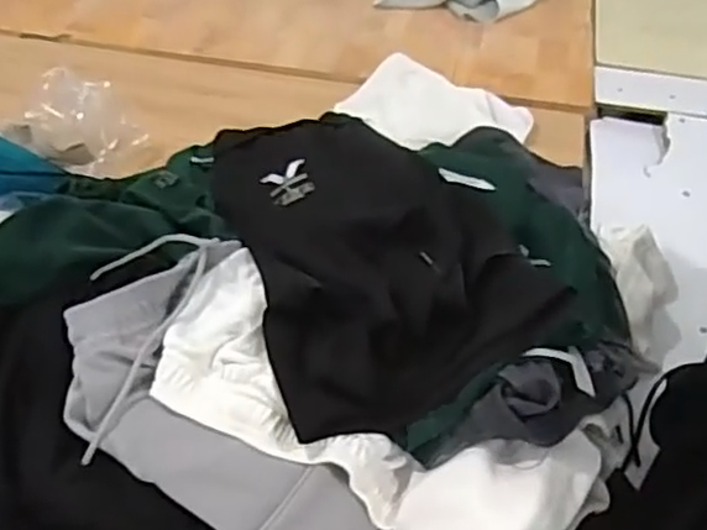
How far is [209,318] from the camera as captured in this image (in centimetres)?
64.4

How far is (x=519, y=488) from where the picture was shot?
21.22 inches

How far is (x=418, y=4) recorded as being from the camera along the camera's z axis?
1.47m

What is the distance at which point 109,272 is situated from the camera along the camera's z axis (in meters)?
0.69

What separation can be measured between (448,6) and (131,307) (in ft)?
3.50

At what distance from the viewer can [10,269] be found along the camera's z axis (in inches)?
26.23

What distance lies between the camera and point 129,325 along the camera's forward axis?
631 mm

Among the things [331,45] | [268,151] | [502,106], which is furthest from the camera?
[331,45]

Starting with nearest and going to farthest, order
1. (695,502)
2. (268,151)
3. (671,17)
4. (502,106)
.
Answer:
(695,502), (268,151), (502,106), (671,17)

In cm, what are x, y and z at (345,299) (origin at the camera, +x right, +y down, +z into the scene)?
(-0.6, 2.7, 59.2)

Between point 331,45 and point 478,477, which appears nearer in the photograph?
point 478,477

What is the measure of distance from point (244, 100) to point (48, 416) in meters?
0.71

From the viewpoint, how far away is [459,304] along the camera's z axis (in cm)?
61.0

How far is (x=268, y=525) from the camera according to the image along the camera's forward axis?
52.2 centimetres

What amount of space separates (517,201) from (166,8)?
98.2 cm

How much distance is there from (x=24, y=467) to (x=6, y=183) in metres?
0.42

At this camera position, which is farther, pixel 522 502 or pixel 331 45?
pixel 331 45

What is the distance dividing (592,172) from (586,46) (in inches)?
16.00

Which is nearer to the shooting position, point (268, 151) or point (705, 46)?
point (268, 151)

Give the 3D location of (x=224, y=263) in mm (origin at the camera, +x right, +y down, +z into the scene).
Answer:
(-117, -1, 690)

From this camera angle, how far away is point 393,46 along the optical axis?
136.9cm

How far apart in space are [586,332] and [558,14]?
3.198 feet

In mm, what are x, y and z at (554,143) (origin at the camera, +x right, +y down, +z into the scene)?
(303, -182, 1132)
